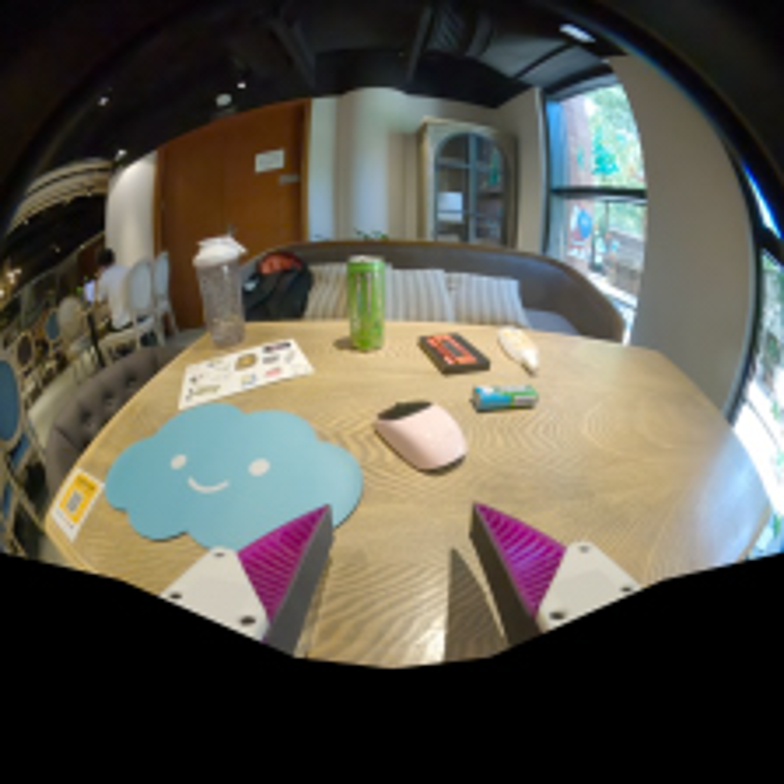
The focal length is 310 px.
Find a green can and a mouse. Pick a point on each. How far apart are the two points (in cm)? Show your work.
Green can: at (365, 274), depth ~ 44.2 cm
Mouse: at (421, 435), depth ~ 28.5 cm
Gap across the image ~ 22.9 cm
Depth gap = 44.2 - 28.5 = 15.7 cm
Distance = sqrt(gap across the image**2 + depth gap**2) = sqrt(22.9**2 + 15.7**2) = 27.8 cm
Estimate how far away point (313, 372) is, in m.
0.442
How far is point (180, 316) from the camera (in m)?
2.860
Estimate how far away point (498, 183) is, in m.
2.135
